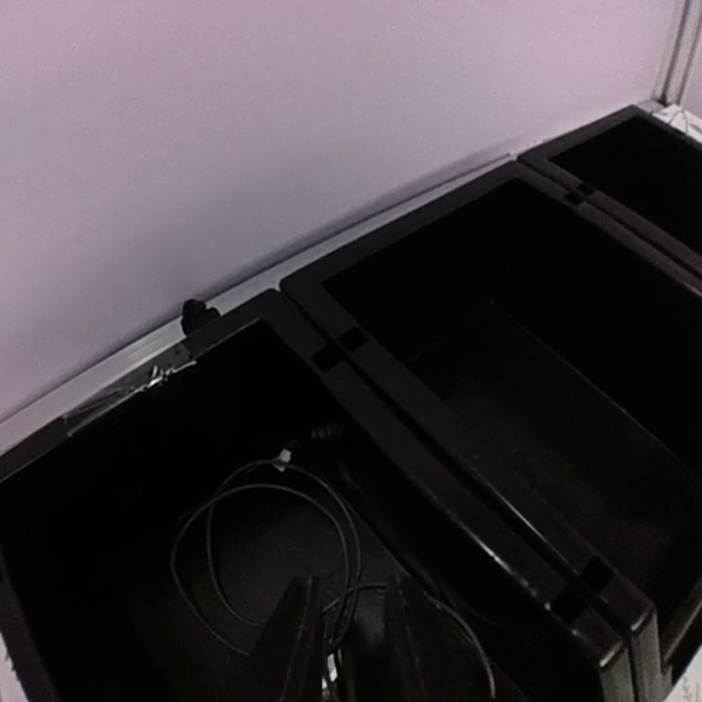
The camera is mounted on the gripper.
Estimate from the photo: is the black tray near (579, 373) more than 30 cm from the gripper's fingertips in a straight line?
A) No
B) Yes
Answer: A
Hey, can you tell me whether the gripper is to the left of the black plastic three-compartment bin near (566, 413)?
A) Yes
B) No
Answer: A
